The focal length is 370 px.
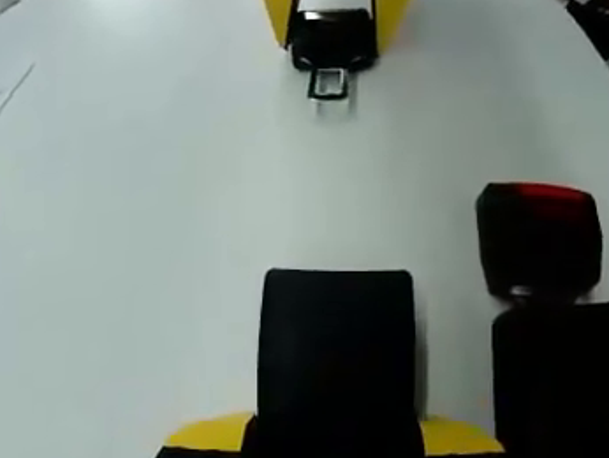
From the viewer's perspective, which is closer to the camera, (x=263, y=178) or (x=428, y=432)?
(x=428, y=432)

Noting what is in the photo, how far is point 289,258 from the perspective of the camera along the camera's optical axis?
0.159m

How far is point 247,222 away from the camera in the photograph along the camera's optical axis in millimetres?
169

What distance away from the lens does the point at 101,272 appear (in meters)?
0.165

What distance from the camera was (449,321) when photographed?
138mm

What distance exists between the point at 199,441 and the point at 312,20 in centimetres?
23.2

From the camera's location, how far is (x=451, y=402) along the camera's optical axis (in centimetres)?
12.3

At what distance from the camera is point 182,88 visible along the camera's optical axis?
0.734 ft

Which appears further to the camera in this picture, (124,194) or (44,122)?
(44,122)

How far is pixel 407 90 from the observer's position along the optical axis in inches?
7.92

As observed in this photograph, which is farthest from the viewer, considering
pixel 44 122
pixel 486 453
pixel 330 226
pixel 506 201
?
pixel 44 122

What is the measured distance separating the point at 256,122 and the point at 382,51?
3.79 inches

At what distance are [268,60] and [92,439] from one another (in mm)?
236

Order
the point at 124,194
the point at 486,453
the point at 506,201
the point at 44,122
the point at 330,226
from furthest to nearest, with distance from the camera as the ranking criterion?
the point at 44,122, the point at 124,194, the point at 330,226, the point at 506,201, the point at 486,453

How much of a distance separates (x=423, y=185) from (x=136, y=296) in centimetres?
14.3

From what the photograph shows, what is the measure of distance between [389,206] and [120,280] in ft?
0.429

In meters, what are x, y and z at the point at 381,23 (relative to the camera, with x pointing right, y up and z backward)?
(0.046, 0.129, -0.207)

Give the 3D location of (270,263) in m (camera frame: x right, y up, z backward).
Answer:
(-0.015, -0.015, -0.158)

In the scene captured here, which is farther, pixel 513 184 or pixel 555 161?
pixel 555 161

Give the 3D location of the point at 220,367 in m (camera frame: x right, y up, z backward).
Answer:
(-0.034, -0.055, -0.139)

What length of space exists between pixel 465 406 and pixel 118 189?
0.650 feet

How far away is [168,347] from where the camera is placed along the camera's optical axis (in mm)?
145

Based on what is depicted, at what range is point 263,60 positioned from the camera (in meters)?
0.228
